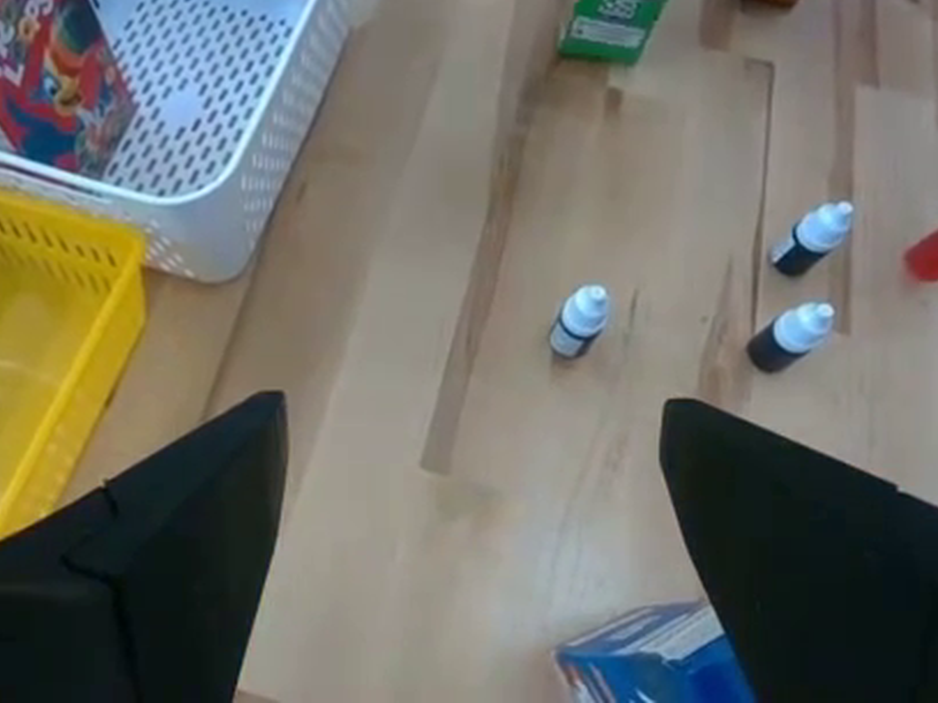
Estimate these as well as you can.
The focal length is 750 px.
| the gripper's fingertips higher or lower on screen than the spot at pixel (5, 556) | higher |
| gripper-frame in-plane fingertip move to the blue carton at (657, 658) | right 5.1 cm, down 9.2 cm |
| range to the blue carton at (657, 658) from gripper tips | 11.5 cm |
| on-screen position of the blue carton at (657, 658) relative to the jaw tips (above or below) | below |
